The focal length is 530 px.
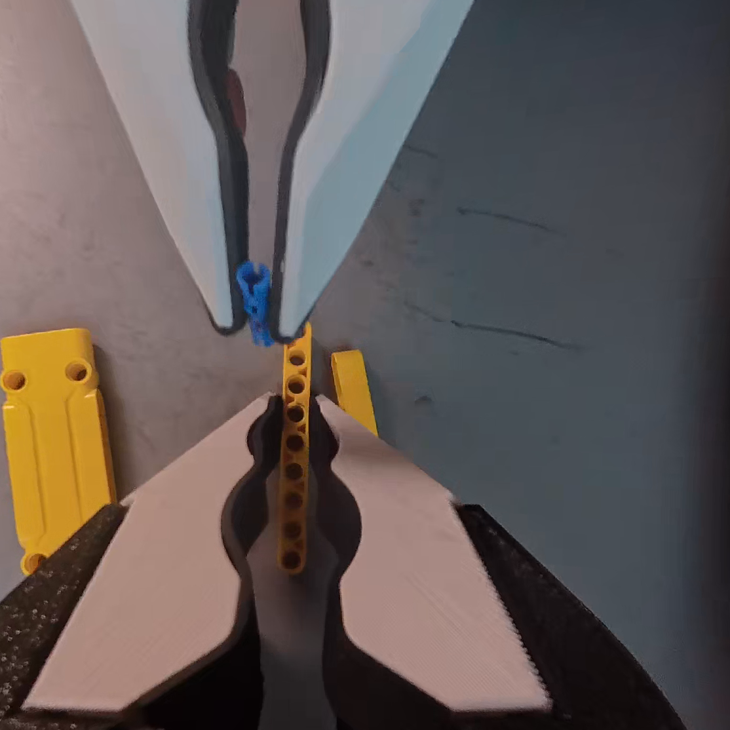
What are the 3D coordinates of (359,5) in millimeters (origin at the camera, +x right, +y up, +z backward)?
(-2, 44, -77)

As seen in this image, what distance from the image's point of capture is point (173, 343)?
150mm

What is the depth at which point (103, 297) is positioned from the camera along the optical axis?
15.0 cm

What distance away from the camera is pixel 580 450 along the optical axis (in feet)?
0.556

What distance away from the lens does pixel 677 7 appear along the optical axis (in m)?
0.225

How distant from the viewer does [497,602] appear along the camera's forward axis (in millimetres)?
76

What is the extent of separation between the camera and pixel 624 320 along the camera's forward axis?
0.609 ft

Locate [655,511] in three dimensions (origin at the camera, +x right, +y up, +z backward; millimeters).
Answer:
(88, -47, -169)

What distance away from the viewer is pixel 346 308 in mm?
166

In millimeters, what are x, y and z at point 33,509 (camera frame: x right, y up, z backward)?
(-85, -37, -121)

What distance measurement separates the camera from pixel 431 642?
68mm

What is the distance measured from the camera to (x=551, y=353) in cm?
17.7
